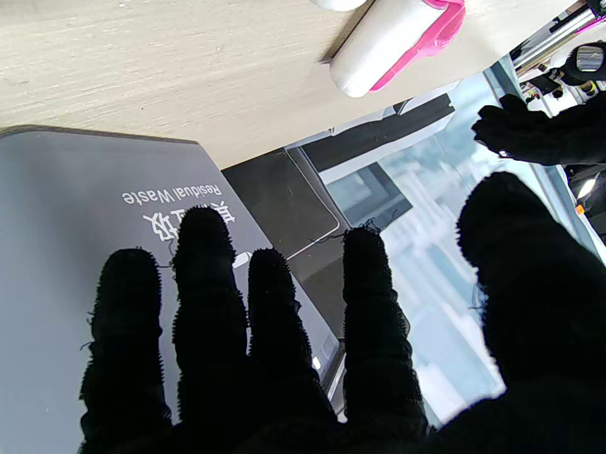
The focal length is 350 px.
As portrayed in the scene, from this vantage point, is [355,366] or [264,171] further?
[264,171]

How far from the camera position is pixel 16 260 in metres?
0.18

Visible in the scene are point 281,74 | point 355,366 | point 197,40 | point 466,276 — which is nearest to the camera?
point 355,366

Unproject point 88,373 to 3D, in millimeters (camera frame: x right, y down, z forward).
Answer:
(-61, 42, 100)

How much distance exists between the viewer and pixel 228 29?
214 millimetres

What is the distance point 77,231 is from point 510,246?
0.20 meters

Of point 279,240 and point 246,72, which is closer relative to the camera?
point 246,72

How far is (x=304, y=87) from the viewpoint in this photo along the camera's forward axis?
356 mm

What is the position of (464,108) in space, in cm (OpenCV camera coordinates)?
(43.1, -31.5, 90.5)

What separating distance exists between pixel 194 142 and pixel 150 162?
0.08m

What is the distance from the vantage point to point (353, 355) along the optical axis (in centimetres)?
11.2

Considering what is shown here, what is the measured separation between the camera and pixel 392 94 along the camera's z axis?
0.58 m

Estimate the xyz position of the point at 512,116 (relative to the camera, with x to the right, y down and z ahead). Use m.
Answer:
(0.185, -0.097, 0.297)

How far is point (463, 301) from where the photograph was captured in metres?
0.66

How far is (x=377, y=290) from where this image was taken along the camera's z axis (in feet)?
0.41

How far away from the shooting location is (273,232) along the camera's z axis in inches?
21.26

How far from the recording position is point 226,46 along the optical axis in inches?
8.94

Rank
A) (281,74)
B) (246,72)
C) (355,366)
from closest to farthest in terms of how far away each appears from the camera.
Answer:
(355,366), (246,72), (281,74)

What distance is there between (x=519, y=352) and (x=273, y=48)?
10.20 inches

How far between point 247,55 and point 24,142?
0.15 m

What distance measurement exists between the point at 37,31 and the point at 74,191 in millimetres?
81

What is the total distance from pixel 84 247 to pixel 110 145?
8.4 centimetres

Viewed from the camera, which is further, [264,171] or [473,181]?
[473,181]
